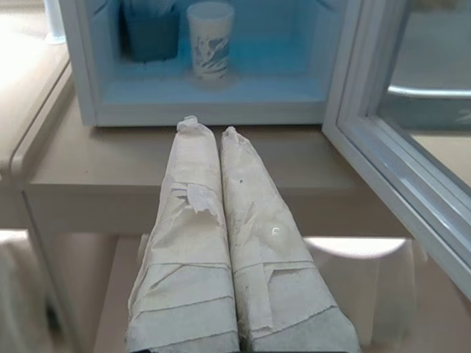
- Would the open mini fridge at (79, 66) be left of centre in a horizontally flipped copy of this image?
- no
- If I add a logo on one half, which half keeps it off the dark container at (152, 35), left or right?
- right
- When adding a border on one side to centre the dark container at (152, 35), which side is left without a border, right or left?
- right
